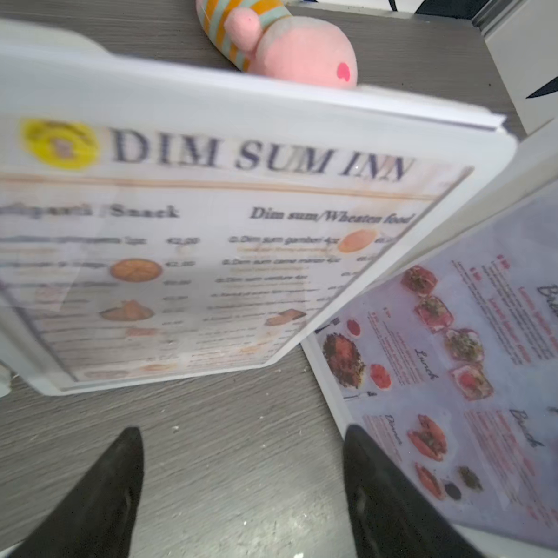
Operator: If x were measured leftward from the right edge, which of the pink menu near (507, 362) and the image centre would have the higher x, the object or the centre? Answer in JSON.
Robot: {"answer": "the centre"}
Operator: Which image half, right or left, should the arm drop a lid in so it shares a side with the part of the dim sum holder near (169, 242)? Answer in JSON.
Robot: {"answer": "left"}
